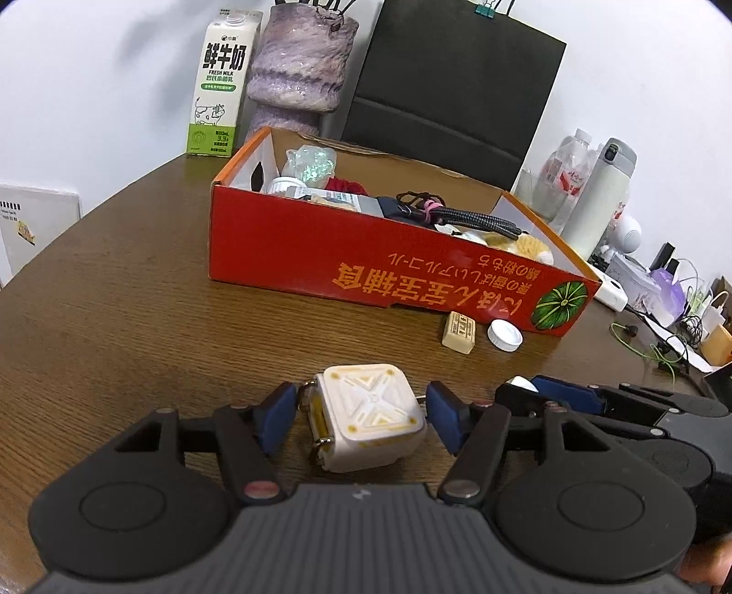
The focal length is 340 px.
[request] Please estimate how far the table at pixel (137, 320) lies from the square case at pixel (371, 416).
[reply] 15.2 centimetres.
[request] Estimate the camera's range to the square case at pixel (371, 416).
[reply] 13.2 centimetres.
[request] The surface at (347, 346) is how far from the camera?
[reply] 21.3 centimetres.
[request] How far does the table at pixel (137, 320) lie from the point of view of this shot?
[reply] 17.7 centimetres.
